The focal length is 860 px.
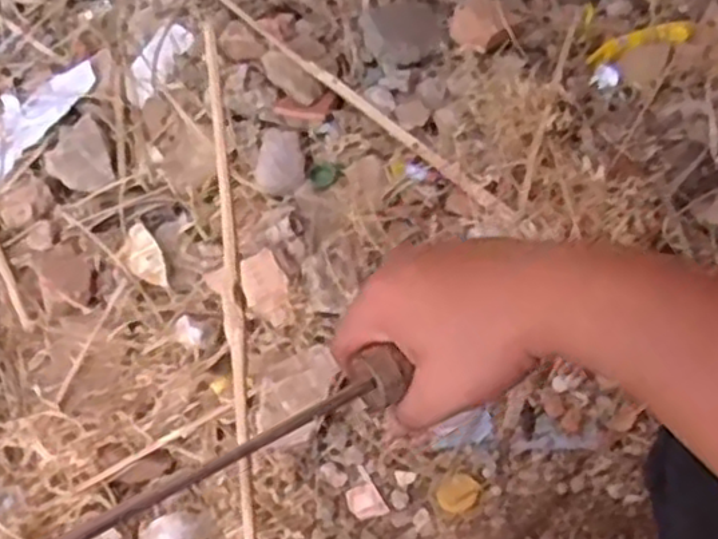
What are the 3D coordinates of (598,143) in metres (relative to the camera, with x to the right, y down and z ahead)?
(0.266, -0.138, 0.932)

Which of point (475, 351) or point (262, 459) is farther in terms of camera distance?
point (262, 459)

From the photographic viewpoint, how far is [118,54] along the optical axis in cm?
106.7

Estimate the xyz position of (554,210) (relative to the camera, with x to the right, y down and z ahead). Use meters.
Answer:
(0.192, -0.056, 0.823)

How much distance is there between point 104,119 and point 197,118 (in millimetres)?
117

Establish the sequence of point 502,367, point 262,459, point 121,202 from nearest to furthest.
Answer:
point 502,367, point 262,459, point 121,202

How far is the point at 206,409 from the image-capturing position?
0.848m

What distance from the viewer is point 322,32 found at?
106.4cm

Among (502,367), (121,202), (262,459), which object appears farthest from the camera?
(121,202)

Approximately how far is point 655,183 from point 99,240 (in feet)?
1.937

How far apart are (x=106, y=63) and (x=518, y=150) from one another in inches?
19.93

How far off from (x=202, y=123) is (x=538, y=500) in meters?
0.546

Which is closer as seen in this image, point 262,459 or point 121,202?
point 262,459

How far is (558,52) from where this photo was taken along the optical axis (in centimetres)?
101.1

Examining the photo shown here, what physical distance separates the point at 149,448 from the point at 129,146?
1.185ft

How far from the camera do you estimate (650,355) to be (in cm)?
34.9

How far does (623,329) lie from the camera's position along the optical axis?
0.355 meters

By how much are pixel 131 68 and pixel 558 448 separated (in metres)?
0.643

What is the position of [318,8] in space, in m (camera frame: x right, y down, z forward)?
(-0.044, -0.319, 1.083)

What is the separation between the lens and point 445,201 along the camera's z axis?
926 mm

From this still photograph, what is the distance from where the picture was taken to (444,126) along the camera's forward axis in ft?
3.092

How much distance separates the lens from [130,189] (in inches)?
38.02
